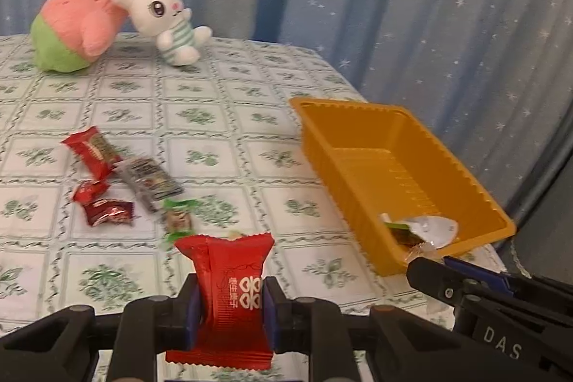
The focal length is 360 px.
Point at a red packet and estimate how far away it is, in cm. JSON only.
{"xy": [230, 292], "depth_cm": 13.4}
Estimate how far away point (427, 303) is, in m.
0.318
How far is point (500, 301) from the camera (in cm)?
11.8
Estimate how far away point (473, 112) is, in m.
0.982
